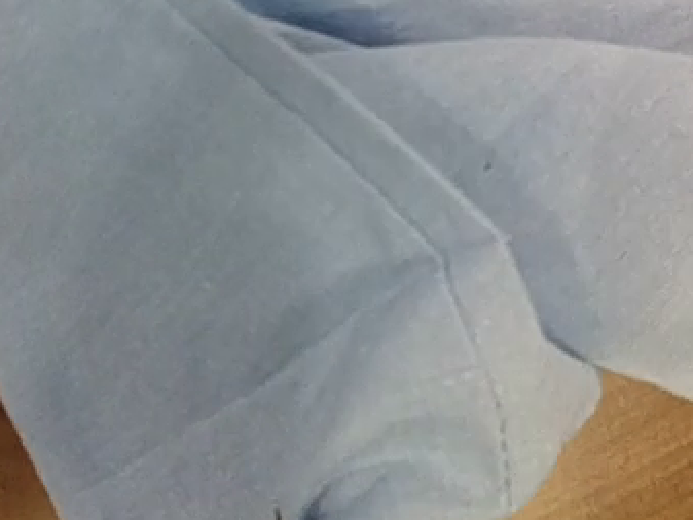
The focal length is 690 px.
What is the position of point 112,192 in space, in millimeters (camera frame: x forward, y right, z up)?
(175, -62, 17)

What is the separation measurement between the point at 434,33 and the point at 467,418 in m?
0.103

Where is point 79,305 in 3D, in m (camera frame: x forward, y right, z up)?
(0.176, -0.072, -0.013)

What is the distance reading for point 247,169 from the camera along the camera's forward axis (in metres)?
0.176

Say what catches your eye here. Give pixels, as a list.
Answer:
- hem [414, 504]

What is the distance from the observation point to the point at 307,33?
17.5 centimetres

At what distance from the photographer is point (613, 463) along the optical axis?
19.6 cm

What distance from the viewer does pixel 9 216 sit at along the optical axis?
17.4 cm

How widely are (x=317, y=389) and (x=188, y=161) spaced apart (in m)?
0.068

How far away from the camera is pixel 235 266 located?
0.177 meters

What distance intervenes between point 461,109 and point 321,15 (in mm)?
45

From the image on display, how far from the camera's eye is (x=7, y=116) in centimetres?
17.1

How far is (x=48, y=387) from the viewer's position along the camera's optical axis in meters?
0.178

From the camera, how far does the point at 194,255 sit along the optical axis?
0.177 metres

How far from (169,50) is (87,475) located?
0.121m
